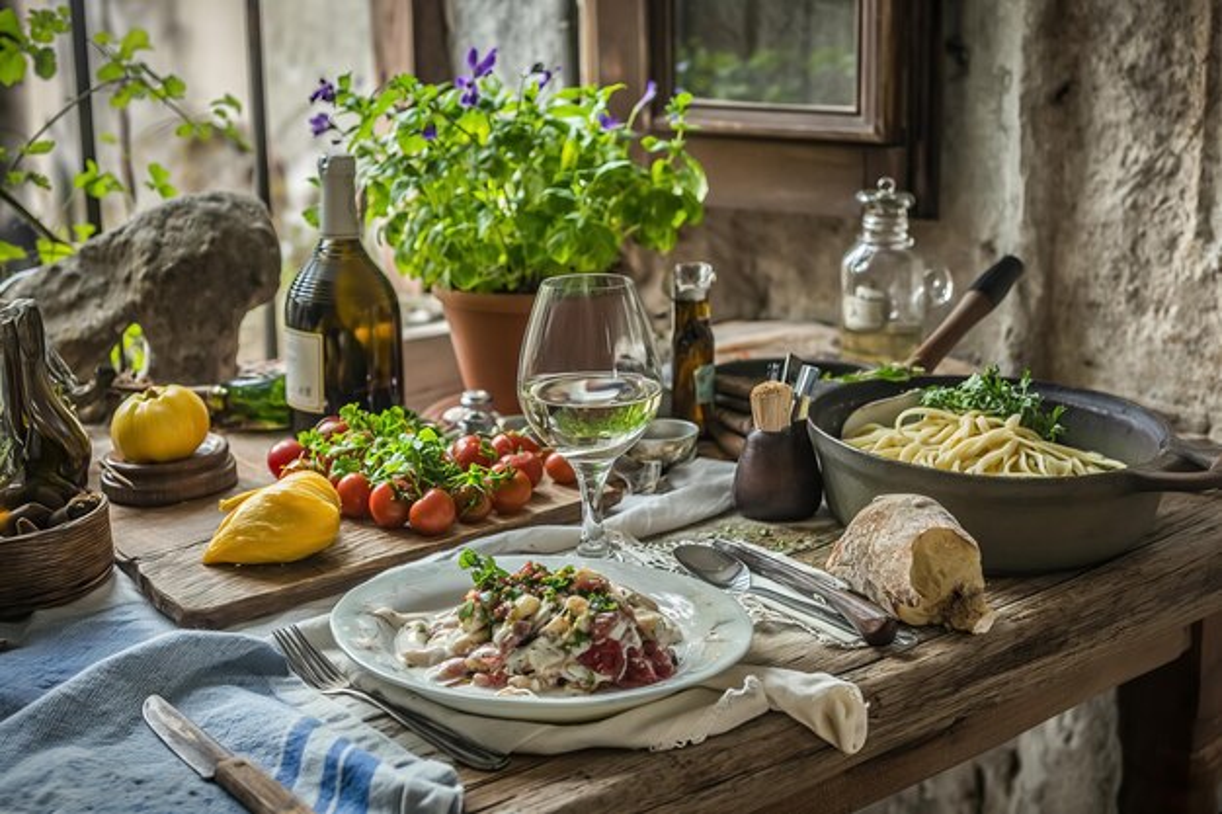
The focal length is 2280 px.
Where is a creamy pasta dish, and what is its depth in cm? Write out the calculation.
Pixel: (539, 633)
Edge pixels: (379, 613), (680, 637)
Size in pixels = √((680 − 379)² + (637 − 613)²) = 302 px
Real size ≈ 19.1 cm
Distance from the camera = focal length × real size / size in pixels = 2280 × 19.1 / 302 = 144.2 cm
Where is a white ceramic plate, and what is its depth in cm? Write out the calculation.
Pixel: (449, 584)
Edge pixels: (332, 631), (750, 639)
Size in pixels = √((750 − 332)² + (639 − 631)²) = 418 px
Real size ≈ 27.4 cm
Distance from the camera = focal length × real size / size in pixels = 2280 × 27.4 / 418 = 149.5 cm
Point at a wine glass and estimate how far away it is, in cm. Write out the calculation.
Pixel: (590, 383)
Edge pixels: (586, 274), (596, 557)
Size in pixels = √((596 − 586)² + (557 − 274)²) = 283 px
Real size ≈ 20.1 cm
Distance from the camera = focal length × real size / size in pixels = 2280 × 20.1 / 283 = 161.9 cm
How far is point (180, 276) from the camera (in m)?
2.073
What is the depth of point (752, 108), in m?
2.243
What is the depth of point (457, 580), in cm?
157.3
